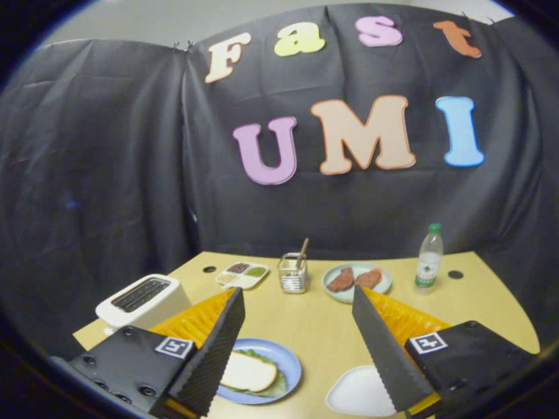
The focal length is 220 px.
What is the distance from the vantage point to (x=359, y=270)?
0.649 m

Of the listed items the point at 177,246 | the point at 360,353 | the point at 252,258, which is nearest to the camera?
the point at 360,353

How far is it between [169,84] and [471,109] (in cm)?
141.2

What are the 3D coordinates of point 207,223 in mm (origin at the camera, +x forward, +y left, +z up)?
(1096, 374, -85)

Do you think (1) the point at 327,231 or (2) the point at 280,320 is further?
(1) the point at 327,231

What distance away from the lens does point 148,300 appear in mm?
351

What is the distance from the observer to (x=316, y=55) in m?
0.621

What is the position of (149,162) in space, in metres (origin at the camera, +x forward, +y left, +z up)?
(0.940, 0.654, 0.264)

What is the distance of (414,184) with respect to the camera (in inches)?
25.75

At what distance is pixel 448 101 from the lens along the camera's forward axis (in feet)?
1.608

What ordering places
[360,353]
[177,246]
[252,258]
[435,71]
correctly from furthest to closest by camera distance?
[177,246], [252,258], [435,71], [360,353]

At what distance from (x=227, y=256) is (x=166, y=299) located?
533 millimetres

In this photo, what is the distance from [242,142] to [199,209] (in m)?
0.452

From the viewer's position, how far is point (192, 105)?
96.2 centimetres

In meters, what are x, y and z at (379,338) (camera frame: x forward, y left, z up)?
(0.080, -0.046, -0.071)

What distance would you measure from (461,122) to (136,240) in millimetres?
1398

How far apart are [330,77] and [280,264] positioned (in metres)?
0.746

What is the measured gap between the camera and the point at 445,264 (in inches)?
22.00

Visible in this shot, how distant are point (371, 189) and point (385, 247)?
275 millimetres

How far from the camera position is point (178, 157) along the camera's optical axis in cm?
102.3

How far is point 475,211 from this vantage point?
1.805ft

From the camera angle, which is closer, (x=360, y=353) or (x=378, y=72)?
(x=360, y=353)
